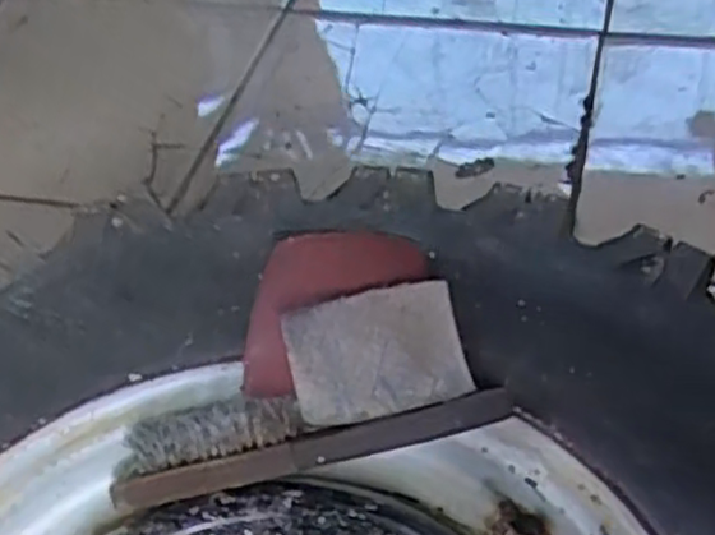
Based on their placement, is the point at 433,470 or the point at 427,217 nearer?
the point at 433,470

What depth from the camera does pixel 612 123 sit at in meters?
1.05

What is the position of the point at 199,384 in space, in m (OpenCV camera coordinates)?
(-0.097, 0.072, 0.566)

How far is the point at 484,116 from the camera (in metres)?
1.05

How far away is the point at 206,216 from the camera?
25.13 inches

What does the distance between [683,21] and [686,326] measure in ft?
2.39

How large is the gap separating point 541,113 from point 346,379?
59.3cm

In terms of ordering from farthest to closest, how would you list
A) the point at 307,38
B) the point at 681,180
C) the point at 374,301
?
the point at 307,38 > the point at 681,180 > the point at 374,301

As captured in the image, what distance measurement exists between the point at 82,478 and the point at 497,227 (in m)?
0.30

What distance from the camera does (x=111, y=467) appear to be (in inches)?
21.57

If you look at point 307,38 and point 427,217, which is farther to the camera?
point 307,38

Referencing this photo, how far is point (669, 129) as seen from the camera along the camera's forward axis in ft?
3.64

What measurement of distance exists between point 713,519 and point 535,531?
105 millimetres

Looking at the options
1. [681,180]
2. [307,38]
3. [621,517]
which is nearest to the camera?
[621,517]

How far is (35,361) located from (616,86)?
0.74 metres

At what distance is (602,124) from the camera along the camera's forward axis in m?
1.03

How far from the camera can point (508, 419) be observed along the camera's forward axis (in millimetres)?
518

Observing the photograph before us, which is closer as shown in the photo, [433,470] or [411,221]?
[433,470]

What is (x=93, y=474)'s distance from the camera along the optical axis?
54.6 cm

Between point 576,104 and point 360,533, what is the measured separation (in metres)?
0.68

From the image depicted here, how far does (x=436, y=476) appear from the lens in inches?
21.50

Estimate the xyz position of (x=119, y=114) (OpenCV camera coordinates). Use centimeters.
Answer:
(-26.2, -16.7, 104.8)

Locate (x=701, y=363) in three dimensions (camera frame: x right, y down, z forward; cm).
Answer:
(19.2, 5.4, 51.1)
